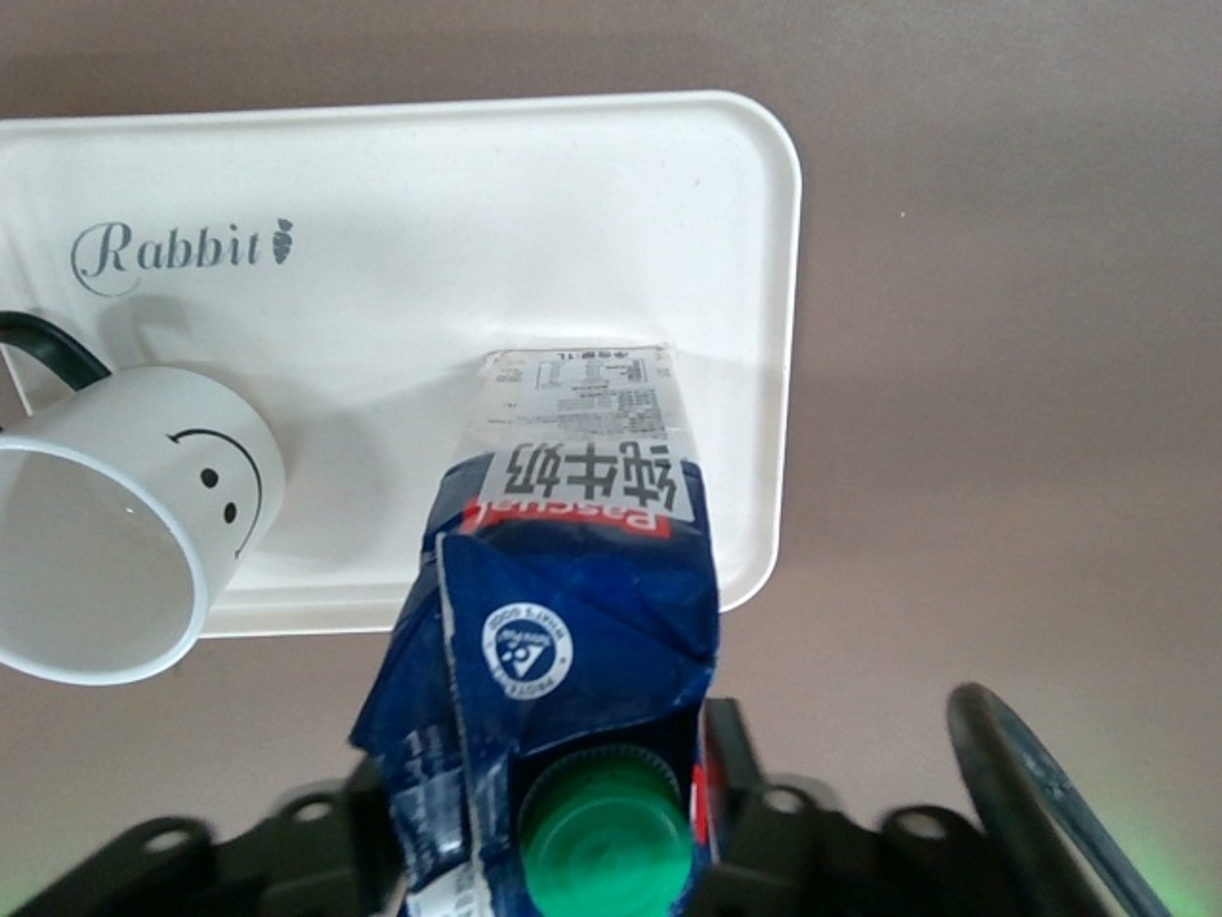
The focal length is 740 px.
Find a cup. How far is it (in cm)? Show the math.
Pixel: (115, 554)
Edges: (142, 367), (142, 679)
Size in pixels = 679 - 367 = 312 px
Real size: about 11.5 cm
Depth = focal length * real size / size in pixels = 740 * 11.5 / 312 = 27.3 cm
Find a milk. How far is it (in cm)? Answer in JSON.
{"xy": [573, 612], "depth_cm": 13.1}
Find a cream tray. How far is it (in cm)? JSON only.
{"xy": [478, 230], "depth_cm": 27.6}
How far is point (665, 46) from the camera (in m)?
0.258
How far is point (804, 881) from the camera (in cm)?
9.2
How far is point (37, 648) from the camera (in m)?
0.254
